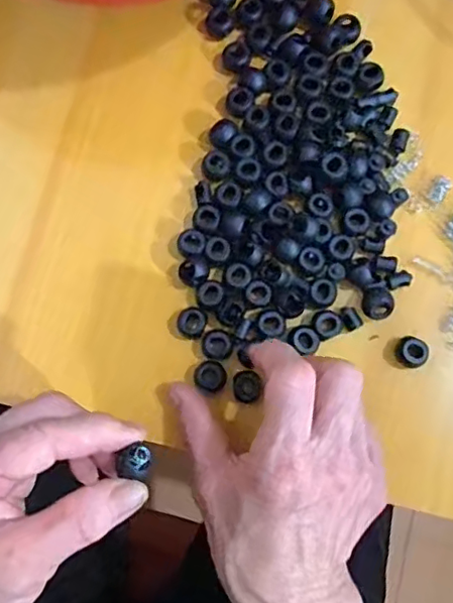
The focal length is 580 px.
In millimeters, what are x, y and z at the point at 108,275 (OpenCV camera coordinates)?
(-69, -15, 337)

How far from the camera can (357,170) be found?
338 millimetres

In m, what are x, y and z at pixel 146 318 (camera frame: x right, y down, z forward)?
(-0.046, 0.010, 0.333)

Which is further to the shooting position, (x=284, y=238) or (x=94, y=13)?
(x=94, y=13)

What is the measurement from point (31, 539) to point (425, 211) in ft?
0.889

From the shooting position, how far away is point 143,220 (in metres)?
0.343

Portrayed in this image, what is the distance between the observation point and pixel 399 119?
352 millimetres

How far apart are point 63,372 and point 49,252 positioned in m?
0.071

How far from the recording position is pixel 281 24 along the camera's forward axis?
1.154ft

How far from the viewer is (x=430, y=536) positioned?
0.783 m

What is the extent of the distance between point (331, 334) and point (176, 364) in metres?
0.089

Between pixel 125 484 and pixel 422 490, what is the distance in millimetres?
171

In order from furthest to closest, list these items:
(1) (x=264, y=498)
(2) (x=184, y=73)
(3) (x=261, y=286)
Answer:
(2) (x=184, y=73) → (3) (x=261, y=286) → (1) (x=264, y=498)

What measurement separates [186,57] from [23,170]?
123 mm

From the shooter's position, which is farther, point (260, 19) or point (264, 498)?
point (260, 19)

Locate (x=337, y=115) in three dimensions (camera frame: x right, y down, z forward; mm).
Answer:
(66, -110, 343)

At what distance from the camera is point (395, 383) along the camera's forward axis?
0.334 m

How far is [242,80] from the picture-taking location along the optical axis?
351 millimetres

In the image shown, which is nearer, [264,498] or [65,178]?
[264,498]

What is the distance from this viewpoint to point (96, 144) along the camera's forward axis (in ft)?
1.153

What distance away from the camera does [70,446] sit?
24.1 centimetres

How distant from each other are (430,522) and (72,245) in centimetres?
65.4

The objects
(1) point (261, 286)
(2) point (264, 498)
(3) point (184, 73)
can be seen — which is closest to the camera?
(2) point (264, 498)
